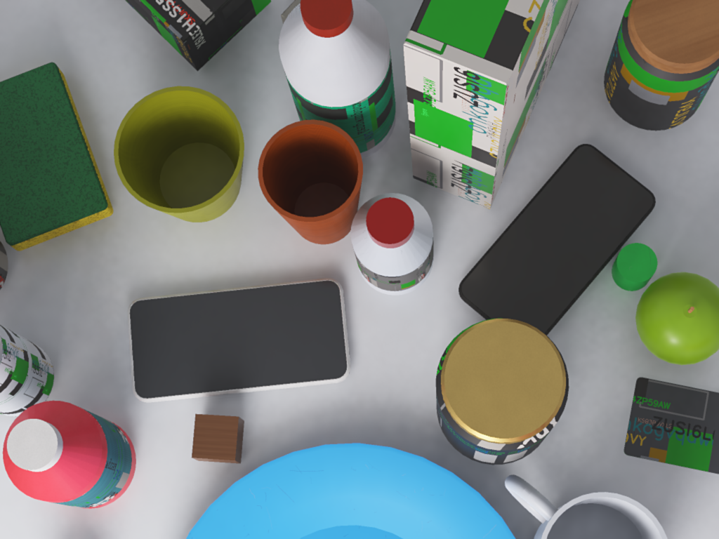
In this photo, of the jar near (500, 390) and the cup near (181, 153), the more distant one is the cup.
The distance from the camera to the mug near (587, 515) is 1.008 m.
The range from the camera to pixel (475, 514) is 0.997 m.
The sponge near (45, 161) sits 1.054 m from the camera.
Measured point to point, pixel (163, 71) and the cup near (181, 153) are 0.064 m apart.
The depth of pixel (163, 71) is 1.089 m.
